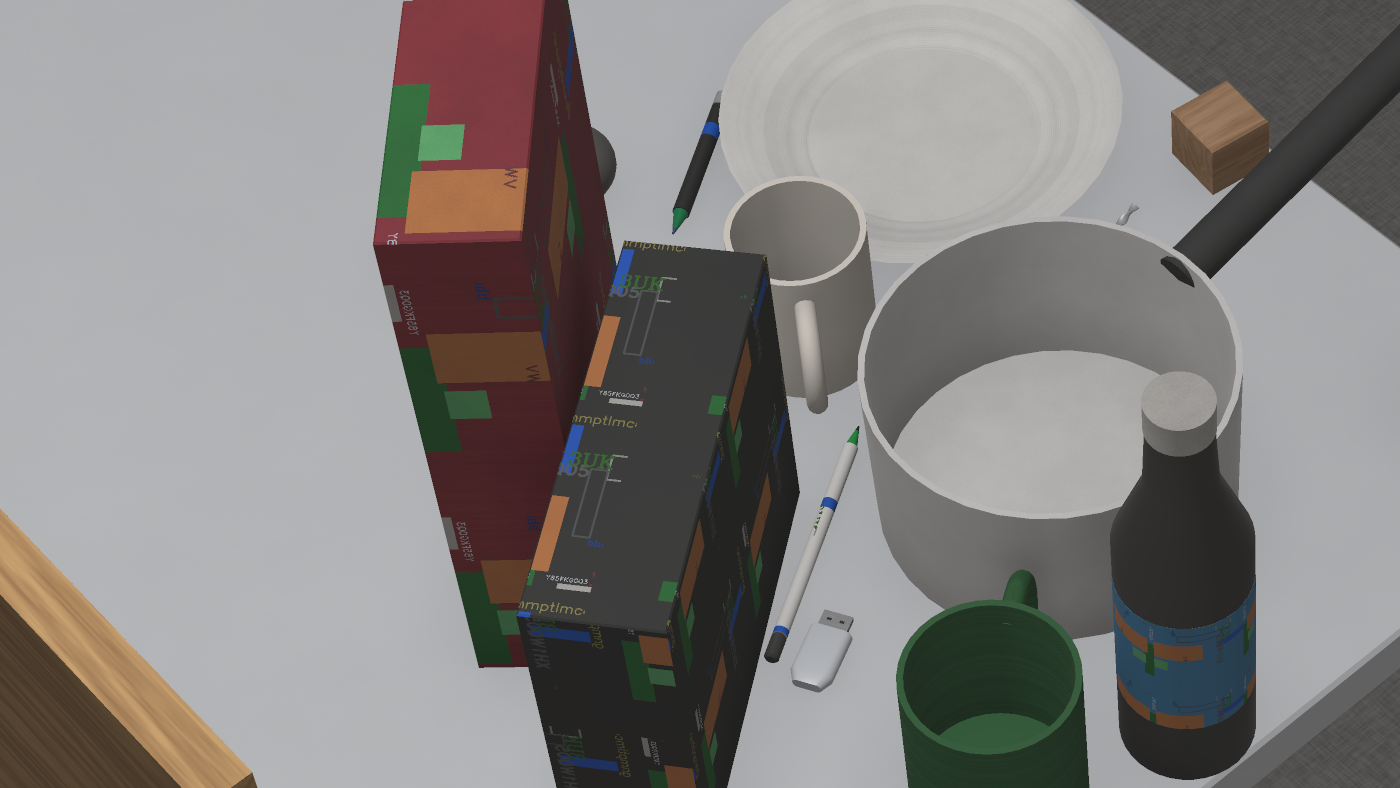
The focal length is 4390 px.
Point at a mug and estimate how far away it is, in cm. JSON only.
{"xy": [993, 697], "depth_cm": 192.6}
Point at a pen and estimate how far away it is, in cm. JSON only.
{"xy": [697, 166], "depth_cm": 214.4}
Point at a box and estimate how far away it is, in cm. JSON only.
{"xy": [492, 276], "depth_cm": 176.0}
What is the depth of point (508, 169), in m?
1.765
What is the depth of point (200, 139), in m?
2.200
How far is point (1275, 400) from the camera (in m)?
2.031
